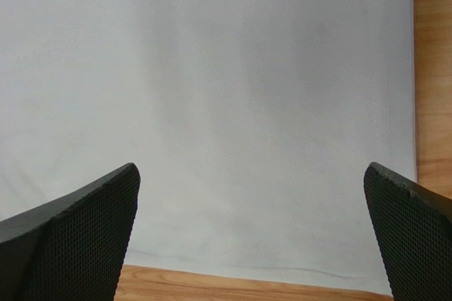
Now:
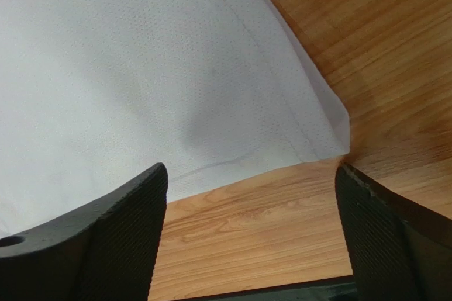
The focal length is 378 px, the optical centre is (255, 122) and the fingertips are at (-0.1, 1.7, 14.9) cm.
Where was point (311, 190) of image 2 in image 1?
out of view
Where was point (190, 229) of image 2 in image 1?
[250, 299]
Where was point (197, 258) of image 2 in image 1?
out of view
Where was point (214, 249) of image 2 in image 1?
out of view
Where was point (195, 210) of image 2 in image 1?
[266, 288]
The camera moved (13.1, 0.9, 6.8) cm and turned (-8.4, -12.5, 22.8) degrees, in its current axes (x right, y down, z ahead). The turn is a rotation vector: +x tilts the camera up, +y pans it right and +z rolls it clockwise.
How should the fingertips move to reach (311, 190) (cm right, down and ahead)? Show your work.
In image 1: out of view, so can't triangulate
Depth ≈ 16.0 cm
Right of the camera = (x - centre x) × depth / focal length = (311 - 255) × 16.0 / 378 = 2.4 cm
Down from the camera = (y - centre y) × depth / focal length = (190 - 122) × 16.0 / 378 = 2.9 cm
Offset = (right, down, depth) - fingertips = (2.4, 2.9, 16.0) - (-0.1, 1.7, 14.9) = (2.5, 1.2, 1.1) cm
Between the fingers? maybe
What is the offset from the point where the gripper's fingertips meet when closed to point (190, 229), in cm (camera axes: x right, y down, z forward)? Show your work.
In image 1: (250, 299)
Lens distortion: small
Without the rotation = (250, 299) rotated by (8.4, 12.5, -22.8) degrees = (388, 214)
Disparity in x = 388 - 190 = 198 px
Pixels from centre = 388 - 255 = 133 px
Depth = (focal length × move right - pixels from centre × move ahead) / disparity = (378 × 13.1 - 133 × 6.8) / 198 = (4951.8 - 904.4) / 198 = 4047.4 / 198 = 20.4 cm
Right of the camera = (x - centre x) × depth / focal length = (190 - 255) × 20.4 / 378 = -3.5 cm
Down from the camera = (y - centre y) × depth / focal length = (229 - 122) × 20.4 / 378 = 5.8 cm
Offset = (right, down, depth) - fingertips = (-3.5, 5.8, 20.4) - (-0.1, 1.7, 14.9) = (-3.4, 4.1, 5.5) cm
Between the fingers? no
